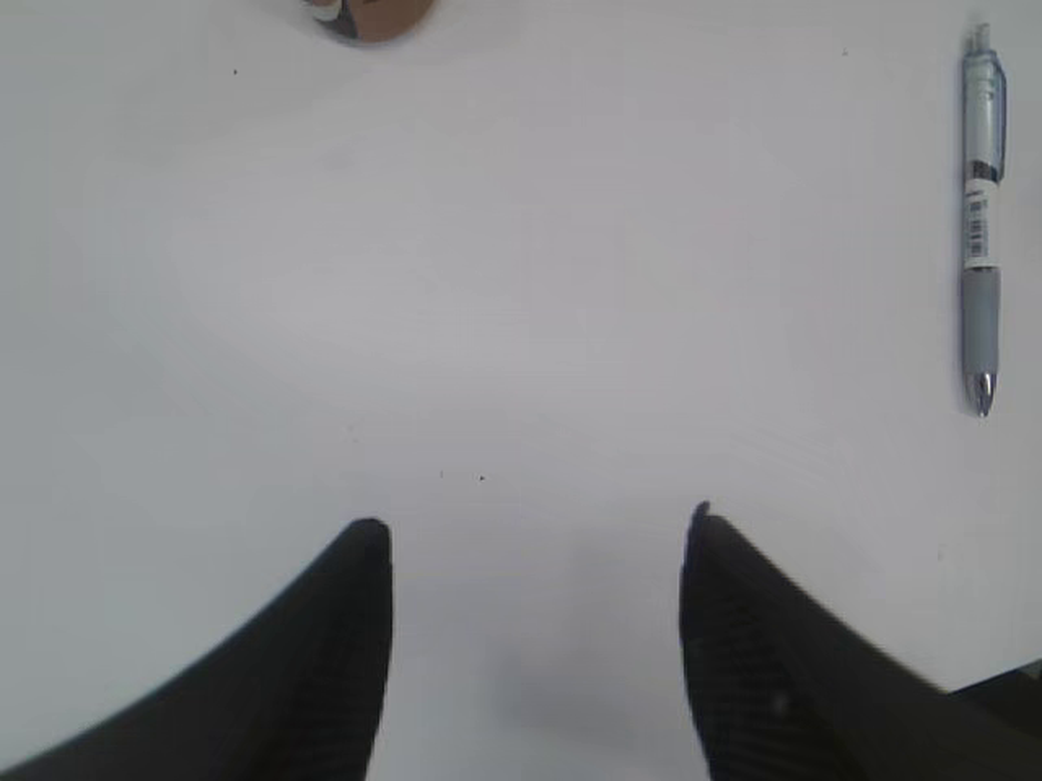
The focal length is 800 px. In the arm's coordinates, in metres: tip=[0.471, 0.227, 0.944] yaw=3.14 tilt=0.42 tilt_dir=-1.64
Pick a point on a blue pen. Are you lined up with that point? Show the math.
Blue pen: pixel (980, 228)
Where the gripper would land: (514, 470)
Gap right in the image ≈ 0.175 m
Gap up in the image ≈ 0.092 m
Image right, in the arm's axes = (cos(yaw), sin(yaw)) = (cos(3.14), sin(3.14)) = (-1.000, 0.002)
Image up, in the arm's axes = (-sin(yaw), cos(yaw)) = (-0.002, -1.000)
Move = gap right * image right + gap up * image up = 0.175 * (-1.000, 0.002) + 0.092 * (-0.002, -1.000) = (-0.175, -0.092) m
New position = tip + move = (0.471, 0.227) + (-0.175, -0.092) = (0.296, 0.135) m
Length of the move = sqrt((-0.175)^2 + (-0.092)^2) = 0.198 m
Lined up (within 0.02 m)? 0.198 >= 0.02, so no
